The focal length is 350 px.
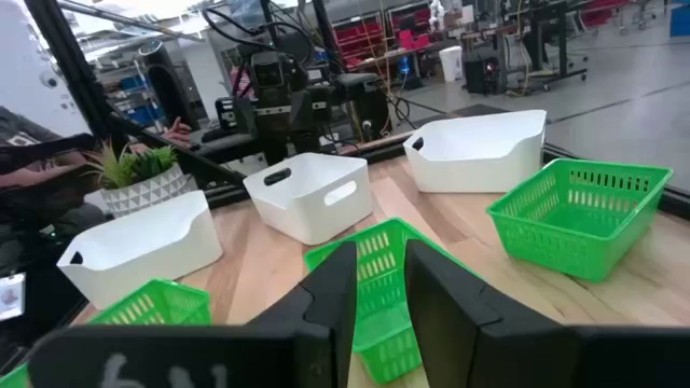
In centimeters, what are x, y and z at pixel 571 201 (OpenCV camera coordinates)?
(28.0, 0.8, 42.4)

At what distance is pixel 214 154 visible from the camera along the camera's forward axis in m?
1.122

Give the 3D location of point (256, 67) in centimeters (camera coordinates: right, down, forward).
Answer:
(-14.8, -20.9, 56.0)

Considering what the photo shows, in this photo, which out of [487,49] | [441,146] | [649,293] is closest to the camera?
[649,293]

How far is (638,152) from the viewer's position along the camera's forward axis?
6.516ft

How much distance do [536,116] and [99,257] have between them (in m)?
0.737

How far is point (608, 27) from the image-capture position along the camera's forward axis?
13.656ft

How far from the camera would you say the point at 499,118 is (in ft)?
1.914

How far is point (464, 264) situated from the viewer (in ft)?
1.156

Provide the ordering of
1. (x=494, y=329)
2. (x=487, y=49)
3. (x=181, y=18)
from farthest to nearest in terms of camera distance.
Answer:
1. (x=487, y=49)
2. (x=181, y=18)
3. (x=494, y=329)

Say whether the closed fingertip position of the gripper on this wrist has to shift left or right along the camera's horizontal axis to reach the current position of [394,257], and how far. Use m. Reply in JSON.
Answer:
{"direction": "right", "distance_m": 0.044}

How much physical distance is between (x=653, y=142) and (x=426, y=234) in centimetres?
238.7

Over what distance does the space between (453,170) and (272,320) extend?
1.668ft

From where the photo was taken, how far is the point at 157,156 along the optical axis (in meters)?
0.602

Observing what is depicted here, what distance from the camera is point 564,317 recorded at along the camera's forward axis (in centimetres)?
28.7

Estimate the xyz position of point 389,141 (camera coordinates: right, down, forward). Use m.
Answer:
(0.104, -0.128, 0.826)

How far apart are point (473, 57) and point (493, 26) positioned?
13.21 inches

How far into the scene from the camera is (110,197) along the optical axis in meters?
0.584

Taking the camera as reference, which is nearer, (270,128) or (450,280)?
(450,280)

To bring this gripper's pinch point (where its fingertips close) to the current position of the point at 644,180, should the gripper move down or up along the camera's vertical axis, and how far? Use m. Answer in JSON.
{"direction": "up", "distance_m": 0.034}

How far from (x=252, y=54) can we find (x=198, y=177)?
34.1cm

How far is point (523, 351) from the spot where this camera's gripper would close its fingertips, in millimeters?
64

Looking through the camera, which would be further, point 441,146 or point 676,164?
point 676,164

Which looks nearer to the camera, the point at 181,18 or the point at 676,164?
the point at 676,164

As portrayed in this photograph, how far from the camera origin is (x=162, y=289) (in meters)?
0.385

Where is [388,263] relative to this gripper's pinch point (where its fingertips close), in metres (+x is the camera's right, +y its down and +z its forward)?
(0.038, 0.061, 0.286)

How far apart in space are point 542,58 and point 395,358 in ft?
13.688
